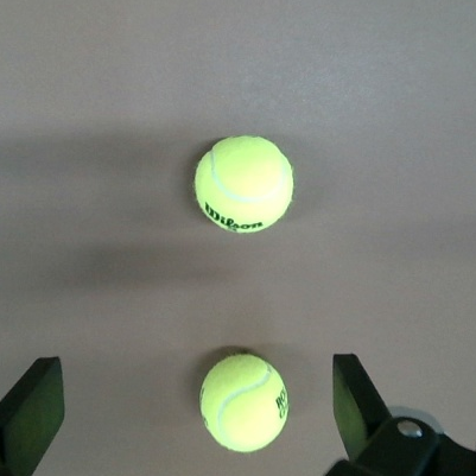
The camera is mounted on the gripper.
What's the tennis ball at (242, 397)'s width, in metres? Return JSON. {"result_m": 0.06}
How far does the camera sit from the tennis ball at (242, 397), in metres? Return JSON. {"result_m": 0.33}
